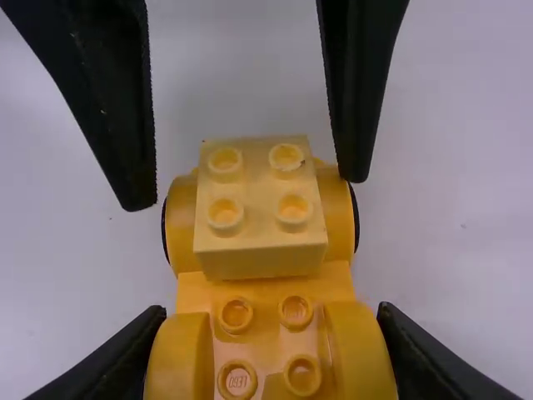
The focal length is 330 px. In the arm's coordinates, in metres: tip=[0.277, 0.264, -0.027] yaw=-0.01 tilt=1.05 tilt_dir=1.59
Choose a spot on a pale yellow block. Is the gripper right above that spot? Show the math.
Pale yellow block: pixel (260, 195)
Where the gripper would land: (269, 323)
Error right in the image ≈ 0.000 m
Error up in the image ≈ 0.025 m
Image right, in the arm's axes = (cos(yaw), sin(yaw)) = (cos(-0.01), sin(-0.01)) = (1.000, -0.010)
Image up, in the arm's axes = (-sin(yaw), cos(yaw)) = (0.010, 1.000)
Move = error right × image right + error up × image up = 0.000 × (1.000, -0.010) + 0.025 × (0.010, 1.000) = (0.000, 0.025) m
Goal = tip + move = (0.277, 0.264) + (0.000, 0.025) = (0.277, 0.289) m
Length of the move = √(0.000² + 0.025²) = 0.025 m
Lined up (within 0.02 m)? 0.025 ≥ 0.02, so no
